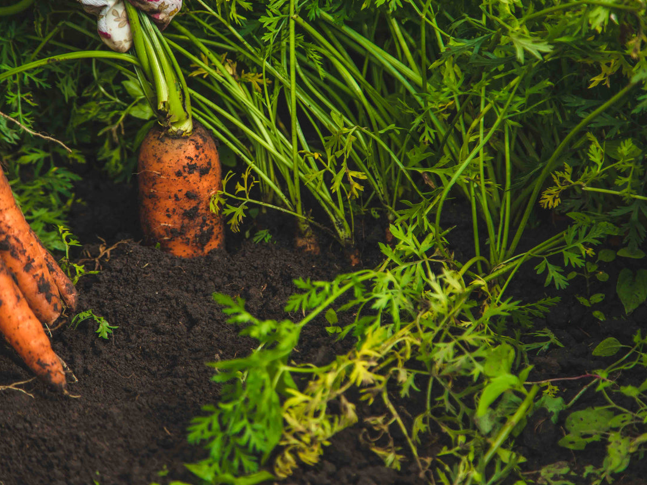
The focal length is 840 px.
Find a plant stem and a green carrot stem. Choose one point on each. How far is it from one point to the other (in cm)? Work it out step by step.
Plant stem: at (556, 157), depth: about 52.5 cm
Green carrot stem: at (53, 60), depth: about 57.6 cm
Difference across the image: about 33.5 cm
Depth difference = 57.6 - 52.5 = 5.1 cm
Distance = sqrt(difference across the image^2 + depth difference^2) = sqrt(33.5^2 + 5.1^2) = 33.9 cm
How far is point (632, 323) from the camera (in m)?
0.546
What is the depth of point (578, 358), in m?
0.531
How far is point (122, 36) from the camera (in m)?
0.591
